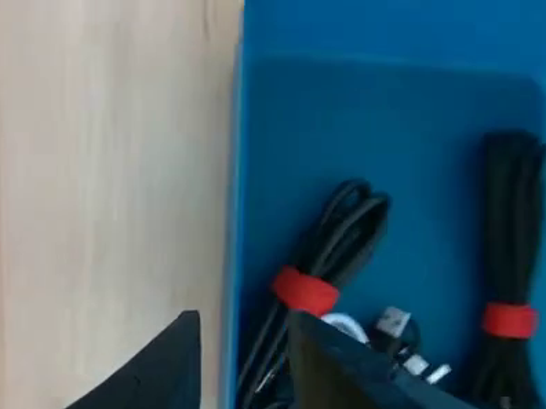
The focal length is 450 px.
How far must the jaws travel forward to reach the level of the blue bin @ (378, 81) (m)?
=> 0.134
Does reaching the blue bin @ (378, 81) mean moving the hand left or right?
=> right
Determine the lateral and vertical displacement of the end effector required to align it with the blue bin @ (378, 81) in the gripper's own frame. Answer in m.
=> right by 0.071, up by 0.056
